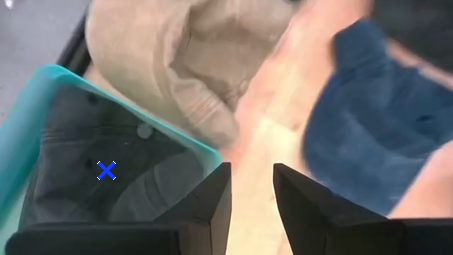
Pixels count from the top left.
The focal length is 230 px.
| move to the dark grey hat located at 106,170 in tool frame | Left: 0.131 metres, down: 0.059 metres, forward: 0.101 metres |
